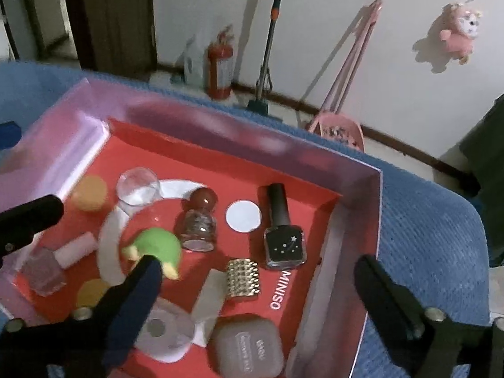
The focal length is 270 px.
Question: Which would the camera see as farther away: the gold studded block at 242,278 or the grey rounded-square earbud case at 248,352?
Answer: The gold studded block.

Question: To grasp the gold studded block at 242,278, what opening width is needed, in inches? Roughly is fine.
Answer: 1 inch.

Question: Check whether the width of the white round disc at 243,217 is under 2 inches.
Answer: Yes.

